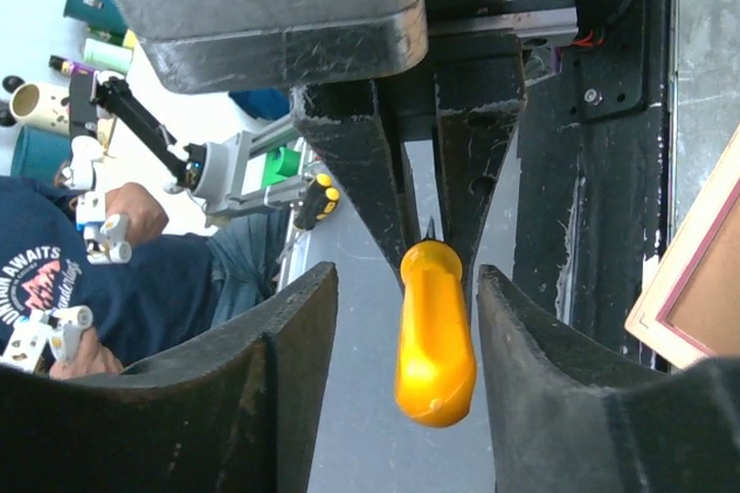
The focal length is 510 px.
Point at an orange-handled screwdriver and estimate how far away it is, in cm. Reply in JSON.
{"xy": [435, 363], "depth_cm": 9.5}
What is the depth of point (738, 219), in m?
0.282
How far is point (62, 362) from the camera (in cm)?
76.5
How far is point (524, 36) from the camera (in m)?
0.128
